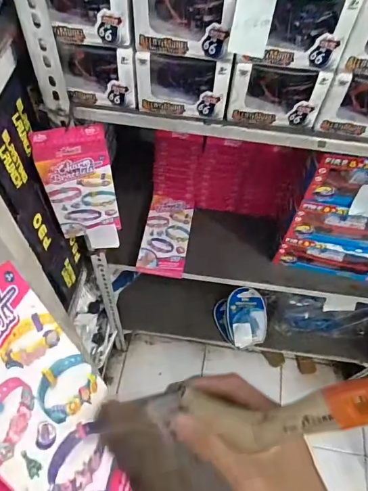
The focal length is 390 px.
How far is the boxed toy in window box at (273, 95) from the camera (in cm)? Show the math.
Edges: (230, 91), (322, 102)
Physical size ≈ 12.2 cm
Apparent size = sqrt((322 - 230)^2 + (102 - 91)^2) = 93 px
Depth = focal length * physical size / apparent size = 390 * 12.2 / 93 = 51.2 cm
